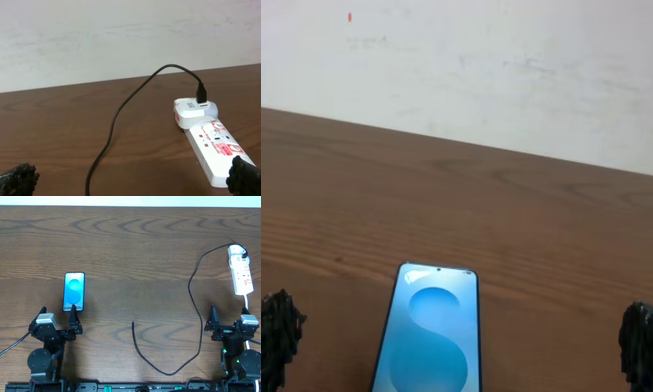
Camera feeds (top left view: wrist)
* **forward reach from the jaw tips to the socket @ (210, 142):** 18.6 cm.
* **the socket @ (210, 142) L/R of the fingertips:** Right.
